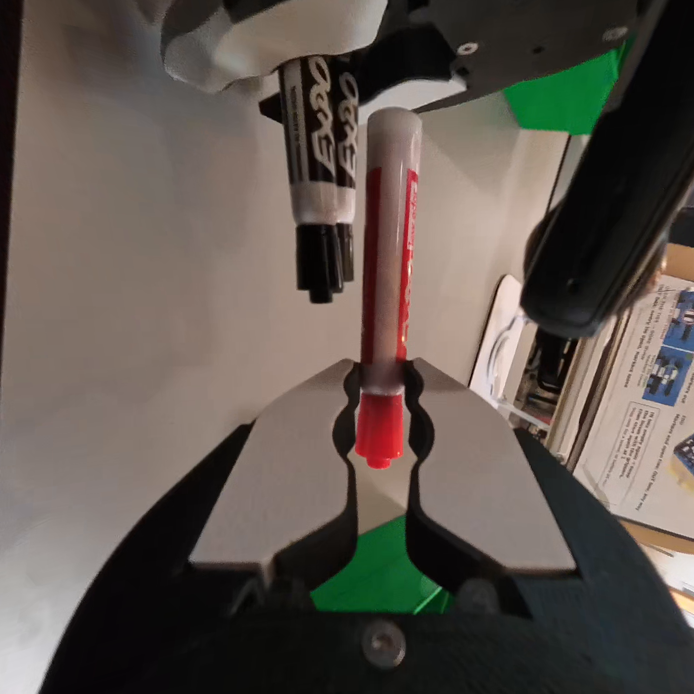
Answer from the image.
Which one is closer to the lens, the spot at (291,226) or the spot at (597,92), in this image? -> the spot at (291,226)
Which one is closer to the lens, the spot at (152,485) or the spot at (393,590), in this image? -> the spot at (152,485)
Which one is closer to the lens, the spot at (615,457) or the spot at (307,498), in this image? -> the spot at (307,498)
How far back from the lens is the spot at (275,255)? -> 8.8 inches
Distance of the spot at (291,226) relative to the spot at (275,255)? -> 0.8 inches
